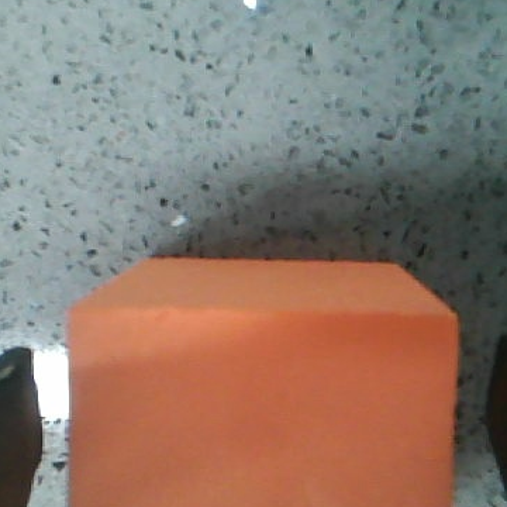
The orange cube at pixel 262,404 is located 0.5 inches from the end effector's fingertips.
